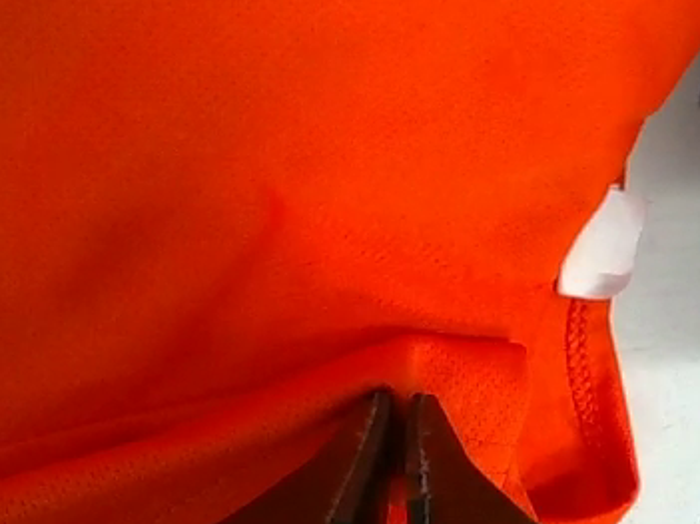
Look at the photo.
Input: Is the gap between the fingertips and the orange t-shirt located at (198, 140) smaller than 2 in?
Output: nope
